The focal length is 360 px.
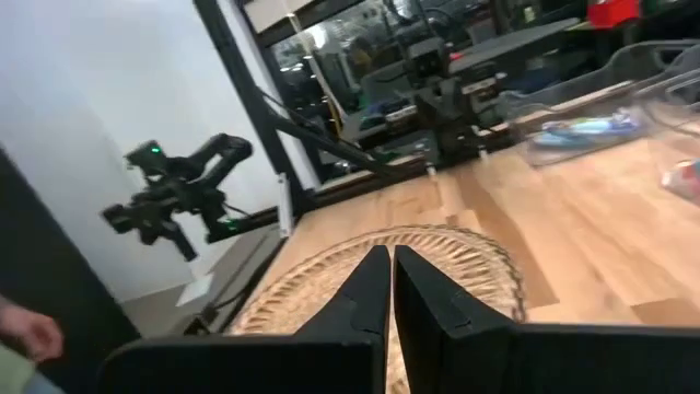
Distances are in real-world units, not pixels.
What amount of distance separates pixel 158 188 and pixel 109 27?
2552 mm

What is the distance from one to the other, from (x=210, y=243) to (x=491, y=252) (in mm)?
688

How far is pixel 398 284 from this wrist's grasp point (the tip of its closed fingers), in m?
0.023

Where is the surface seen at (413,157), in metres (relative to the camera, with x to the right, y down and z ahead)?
(0.133, -0.091, 0.803)

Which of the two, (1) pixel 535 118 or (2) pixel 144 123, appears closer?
(1) pixel 535 118

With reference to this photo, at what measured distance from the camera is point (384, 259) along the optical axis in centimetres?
9.2

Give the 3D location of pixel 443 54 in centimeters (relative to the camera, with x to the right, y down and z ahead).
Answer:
(13.5, -21.9, 54.0)

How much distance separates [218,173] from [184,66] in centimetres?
250.8

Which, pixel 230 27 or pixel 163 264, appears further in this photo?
pixel 163 264

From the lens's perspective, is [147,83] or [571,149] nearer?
[571,149]

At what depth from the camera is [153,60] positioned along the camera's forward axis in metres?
2.739

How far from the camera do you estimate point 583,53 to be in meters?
2.499

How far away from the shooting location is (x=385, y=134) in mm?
1138

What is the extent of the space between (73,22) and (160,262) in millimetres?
1773

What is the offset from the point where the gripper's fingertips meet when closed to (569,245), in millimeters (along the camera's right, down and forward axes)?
(220, 33, 269)

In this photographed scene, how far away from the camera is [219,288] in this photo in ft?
2.017

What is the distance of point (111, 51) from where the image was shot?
249.6 centimetres

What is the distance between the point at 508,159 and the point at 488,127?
0.116m

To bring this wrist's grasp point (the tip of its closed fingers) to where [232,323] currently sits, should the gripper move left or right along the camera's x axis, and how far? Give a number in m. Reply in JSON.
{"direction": "left", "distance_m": 0.182}

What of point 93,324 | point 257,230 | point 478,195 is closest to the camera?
point 478,195

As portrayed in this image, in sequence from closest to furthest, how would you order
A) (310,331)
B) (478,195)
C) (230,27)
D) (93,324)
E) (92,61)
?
(310,331), (478,195), (230,27), (93,324), (92,61)

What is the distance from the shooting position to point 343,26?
10.927 feet

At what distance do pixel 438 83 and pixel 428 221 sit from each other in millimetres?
213

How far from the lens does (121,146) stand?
251.2 cm

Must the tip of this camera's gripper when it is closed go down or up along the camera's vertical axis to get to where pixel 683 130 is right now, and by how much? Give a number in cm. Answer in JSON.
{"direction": "up", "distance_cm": 11.3}

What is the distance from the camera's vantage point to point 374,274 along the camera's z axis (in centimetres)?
8.2

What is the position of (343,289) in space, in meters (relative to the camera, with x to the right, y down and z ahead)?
(-0.002, 0.019, 0.074)
